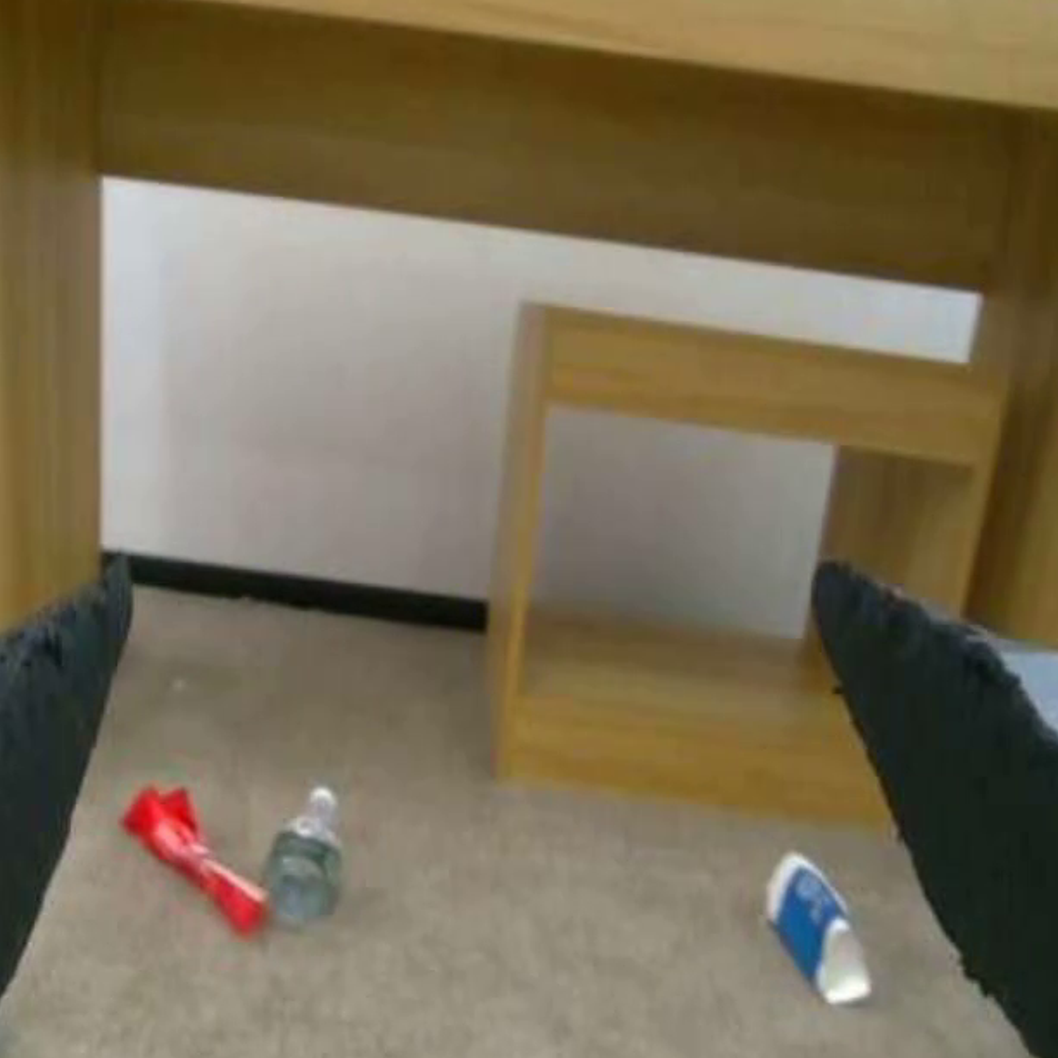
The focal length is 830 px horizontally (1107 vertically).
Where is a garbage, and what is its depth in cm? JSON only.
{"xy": [806, 910], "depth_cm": 85.8}
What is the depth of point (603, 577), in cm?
155.4
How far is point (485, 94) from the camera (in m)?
1.143
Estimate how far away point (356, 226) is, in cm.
147.1
